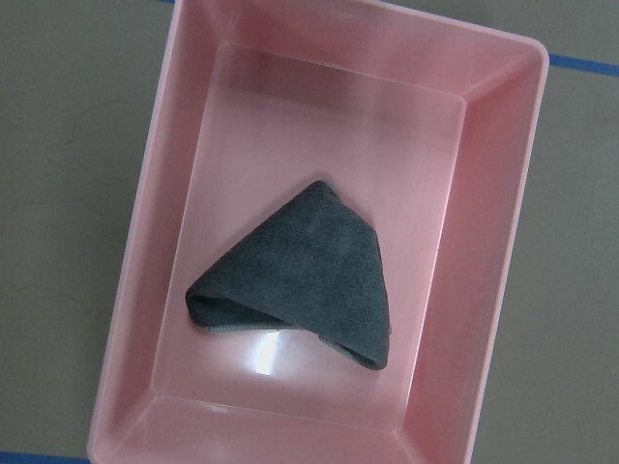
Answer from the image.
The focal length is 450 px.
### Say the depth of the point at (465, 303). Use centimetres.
Estimated at 34.0 centimetres.

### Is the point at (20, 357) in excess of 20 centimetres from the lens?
Yes.

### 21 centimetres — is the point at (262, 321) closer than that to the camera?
No.

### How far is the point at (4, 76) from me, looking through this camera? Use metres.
0.368 metres from the camera.

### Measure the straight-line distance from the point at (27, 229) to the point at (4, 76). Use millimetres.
Looks like 128 millimetres.

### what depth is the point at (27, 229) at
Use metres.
Looks like 0.373 metres.

